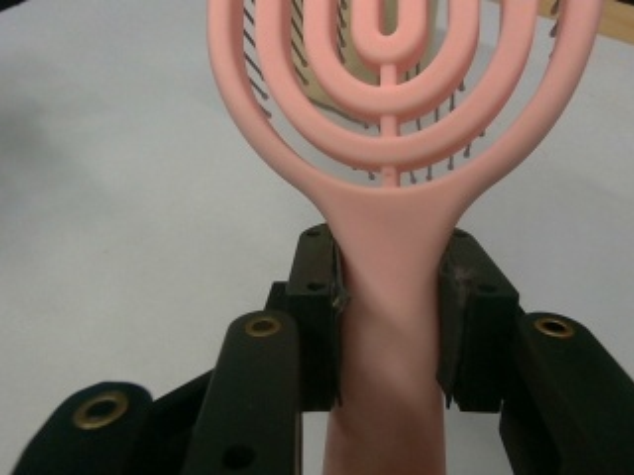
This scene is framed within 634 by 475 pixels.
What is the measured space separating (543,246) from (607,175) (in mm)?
67

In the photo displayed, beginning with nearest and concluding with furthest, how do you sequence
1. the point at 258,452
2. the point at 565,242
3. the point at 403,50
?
the point at 258,452
the point at 403,50
the point at 565,242

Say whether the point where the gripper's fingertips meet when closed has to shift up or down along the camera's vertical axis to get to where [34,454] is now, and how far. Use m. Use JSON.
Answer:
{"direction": "down", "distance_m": 0.018}

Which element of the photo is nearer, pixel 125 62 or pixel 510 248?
pixel 510 248

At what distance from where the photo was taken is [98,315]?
0.225 meters

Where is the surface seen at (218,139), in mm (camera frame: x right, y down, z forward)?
(-65, -66, 292)

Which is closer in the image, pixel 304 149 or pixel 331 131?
pixel 331 131

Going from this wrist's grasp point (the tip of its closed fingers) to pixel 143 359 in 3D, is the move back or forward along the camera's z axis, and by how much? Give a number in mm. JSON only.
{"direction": "forward", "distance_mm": 96}

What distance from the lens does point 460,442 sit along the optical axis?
0.170 metres

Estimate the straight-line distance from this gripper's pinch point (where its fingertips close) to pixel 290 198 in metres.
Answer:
0.149

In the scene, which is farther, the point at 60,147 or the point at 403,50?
the point at 60,147

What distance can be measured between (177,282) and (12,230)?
0.118 metres

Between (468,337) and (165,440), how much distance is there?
4.7 cm

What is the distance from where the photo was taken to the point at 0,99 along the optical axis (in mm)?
349

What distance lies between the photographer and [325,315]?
2.65 inches

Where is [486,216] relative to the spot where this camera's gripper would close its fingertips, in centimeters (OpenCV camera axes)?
(7.8, -1.8, 11.9)

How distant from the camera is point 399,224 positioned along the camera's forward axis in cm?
7.2

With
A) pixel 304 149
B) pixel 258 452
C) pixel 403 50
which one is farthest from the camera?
pixel 304 149

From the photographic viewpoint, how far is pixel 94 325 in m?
0.222

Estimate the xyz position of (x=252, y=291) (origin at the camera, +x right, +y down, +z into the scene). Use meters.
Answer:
(-0.032, 0.028, 0.221)

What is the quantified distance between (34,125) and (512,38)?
0.357m

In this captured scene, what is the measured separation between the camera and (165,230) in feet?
0.827

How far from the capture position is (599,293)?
0.646ft

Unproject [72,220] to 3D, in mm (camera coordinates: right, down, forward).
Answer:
(-146, -10, 265)

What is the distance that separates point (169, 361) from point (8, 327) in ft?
0.300

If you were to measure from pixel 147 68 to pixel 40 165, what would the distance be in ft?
0.375

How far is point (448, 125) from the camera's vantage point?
65 millimetres
